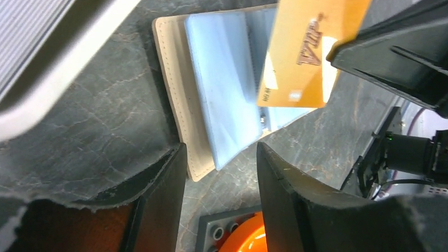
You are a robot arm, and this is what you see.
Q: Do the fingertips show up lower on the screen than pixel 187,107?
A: yes
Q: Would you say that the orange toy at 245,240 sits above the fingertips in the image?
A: no
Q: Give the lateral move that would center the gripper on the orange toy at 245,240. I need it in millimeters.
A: 17 mm right
